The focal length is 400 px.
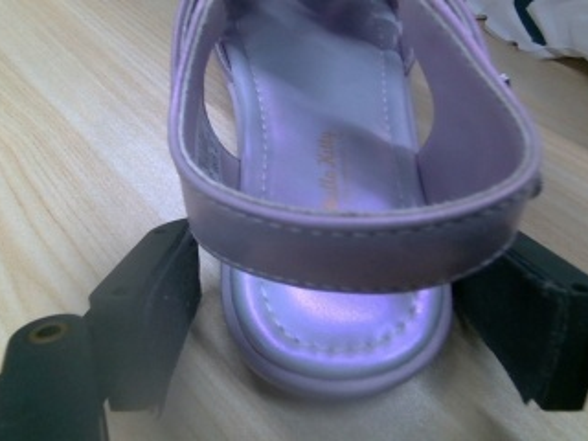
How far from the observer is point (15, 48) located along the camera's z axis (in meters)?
0.159

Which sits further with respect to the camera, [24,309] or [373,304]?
[24,309]

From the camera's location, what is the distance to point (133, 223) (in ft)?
0.385

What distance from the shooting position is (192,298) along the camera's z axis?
8.7 cm

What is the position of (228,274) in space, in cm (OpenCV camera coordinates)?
(-1.4, 1.2, 8.6)

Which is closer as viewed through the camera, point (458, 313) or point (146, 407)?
point (146, 407)

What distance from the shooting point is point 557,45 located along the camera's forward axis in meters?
0.144

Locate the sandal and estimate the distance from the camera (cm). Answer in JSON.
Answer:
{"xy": [326, 138], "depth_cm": 10.4}

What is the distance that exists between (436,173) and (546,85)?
8.7 cm

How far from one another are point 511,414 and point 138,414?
84mm

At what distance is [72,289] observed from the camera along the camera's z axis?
0.353ft

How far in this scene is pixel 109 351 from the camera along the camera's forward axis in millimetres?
63

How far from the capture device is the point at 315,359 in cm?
7.6

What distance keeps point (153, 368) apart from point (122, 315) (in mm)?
12

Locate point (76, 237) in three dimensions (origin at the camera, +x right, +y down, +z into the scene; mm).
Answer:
(-63, 5, 115)

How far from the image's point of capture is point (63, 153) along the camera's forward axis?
131 mm

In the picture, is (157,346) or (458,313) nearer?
(157,346)

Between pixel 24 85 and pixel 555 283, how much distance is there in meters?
0.177
